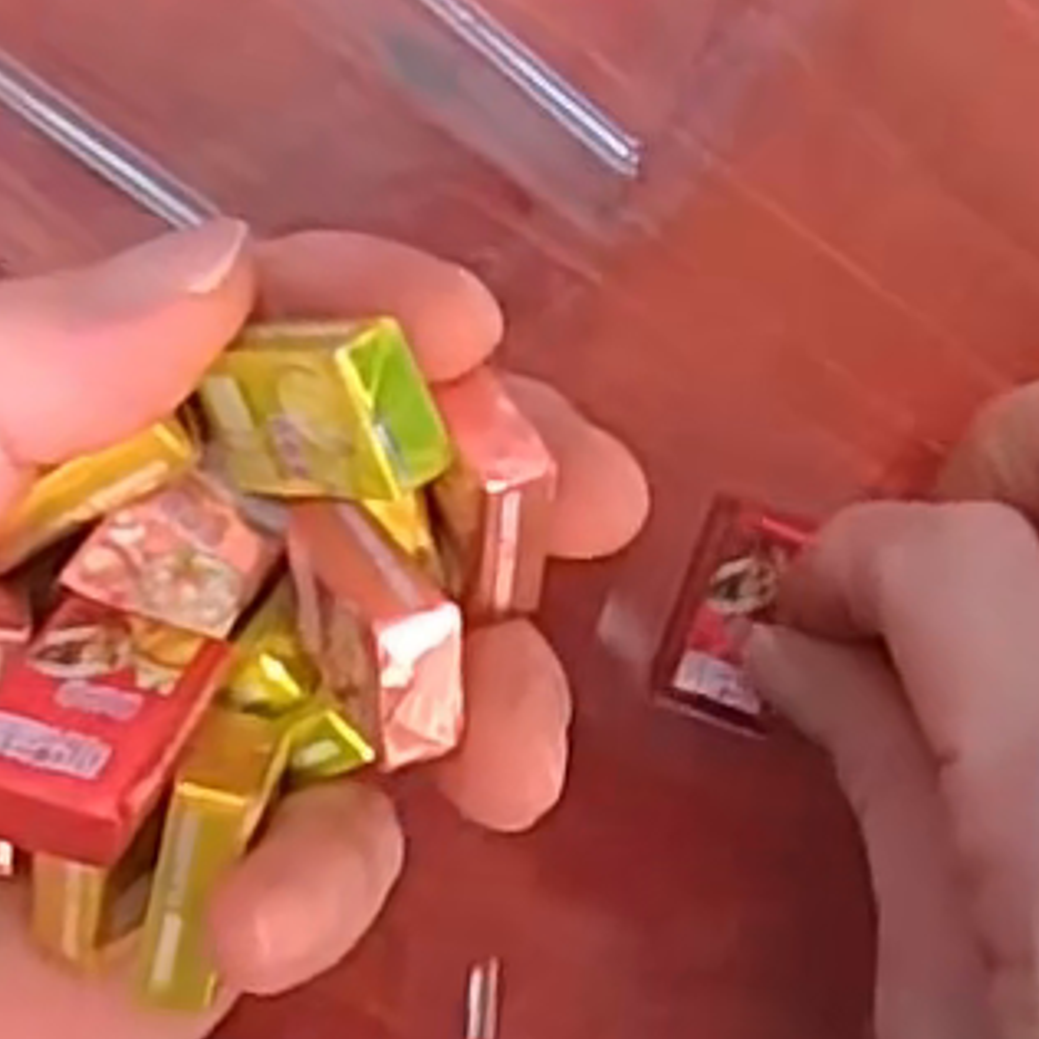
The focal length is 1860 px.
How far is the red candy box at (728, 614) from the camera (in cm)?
23.9
